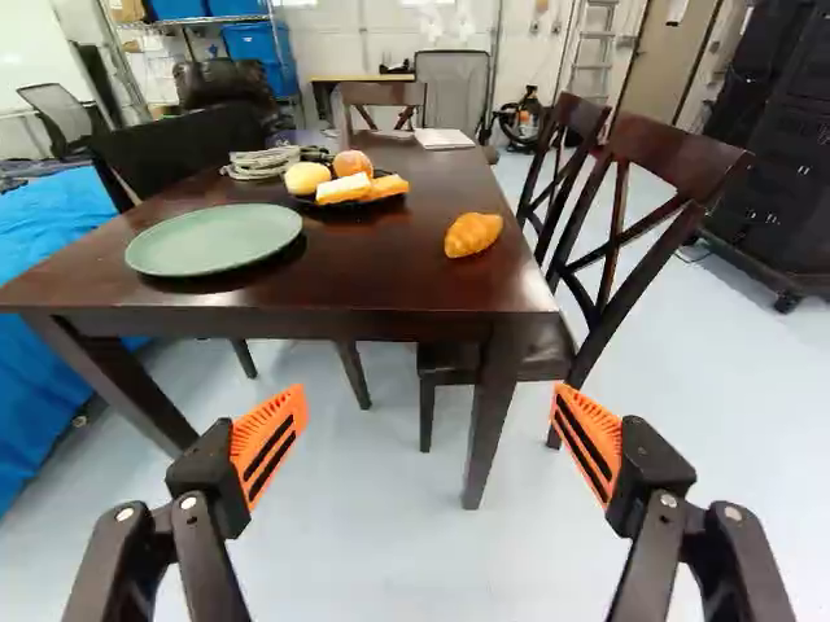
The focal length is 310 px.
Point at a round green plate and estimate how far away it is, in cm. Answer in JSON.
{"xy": [214, 241], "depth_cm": 49.7}
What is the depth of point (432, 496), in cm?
90.3
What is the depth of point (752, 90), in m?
1.789
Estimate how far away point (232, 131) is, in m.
0.894
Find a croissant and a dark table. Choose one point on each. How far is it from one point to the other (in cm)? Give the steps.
Croissant: pixel (474, 233), depth ≈ 46.8 cm
Dark table: pixel (391, 279), depth ≈ 42.9 cm
Gap in the image plane ≈ 14.4 cm
Depth gap = 46.8 − 42.9 = 3.9 cm
Straight-line distance = √(gap in the image plane² + depth gap²) = √(14.4² + 3.9²) = 14.9 cm
